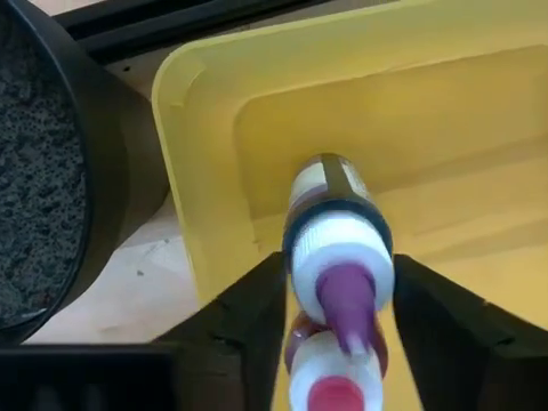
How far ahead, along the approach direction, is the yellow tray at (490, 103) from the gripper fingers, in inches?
3.5

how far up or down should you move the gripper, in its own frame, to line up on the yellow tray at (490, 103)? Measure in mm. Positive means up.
43

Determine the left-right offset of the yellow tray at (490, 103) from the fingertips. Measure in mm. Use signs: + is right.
76

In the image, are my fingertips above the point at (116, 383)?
yes

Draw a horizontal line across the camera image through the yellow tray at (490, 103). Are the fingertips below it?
yes

